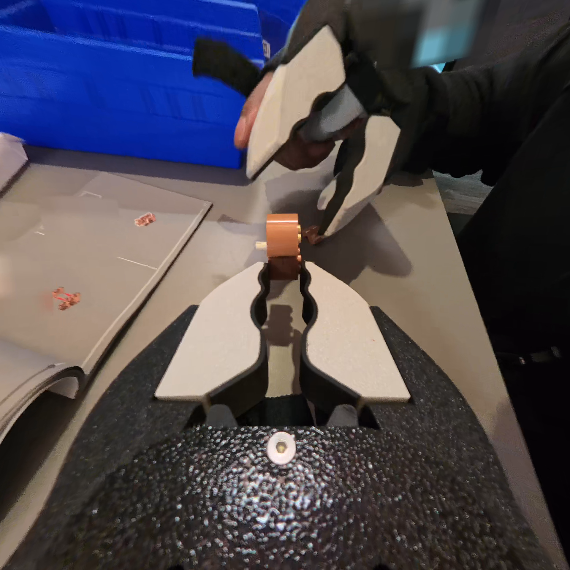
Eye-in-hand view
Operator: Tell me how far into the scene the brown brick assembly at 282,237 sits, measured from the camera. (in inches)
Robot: About 4.7 inches.
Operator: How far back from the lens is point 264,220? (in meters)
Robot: Approximately 0.252 meters.
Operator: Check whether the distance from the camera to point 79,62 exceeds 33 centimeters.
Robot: No.
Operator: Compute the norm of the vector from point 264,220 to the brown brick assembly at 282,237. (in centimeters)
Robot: My estimate is 14.2 centimeters.
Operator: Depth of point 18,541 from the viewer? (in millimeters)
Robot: Close to 116 millimeters.
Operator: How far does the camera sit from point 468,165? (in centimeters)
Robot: I'd estimate 32.8 centimeters.
